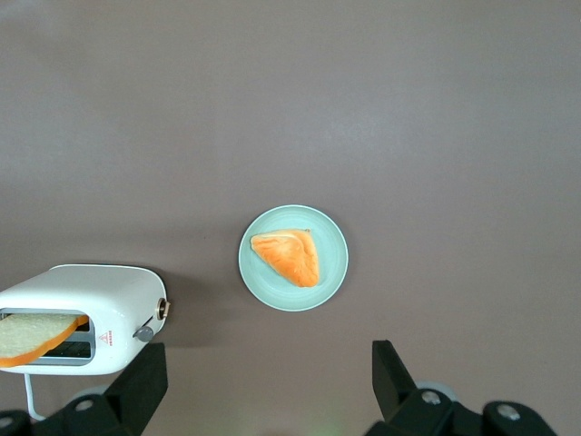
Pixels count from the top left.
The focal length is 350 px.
Any idea how far the spot at [471, 314] is from the toaster button located at [143, 333]? Answer in inches.
Answer: They're about 23.5 inches apart.
What distance separates the triangular pastry located at [288, 257] from the camera? Answer in inches.
Answer: Roughly 24.3 inches.
How far away does the toaster button located at [143, 333] sit from the point where this was shot? Answer in inches.
Answer: 20.8 inches from the camera.
What depth does the camera see the spot at [153, 78] at? Answer in inches.
Answer: Approximately 24.3 inches.
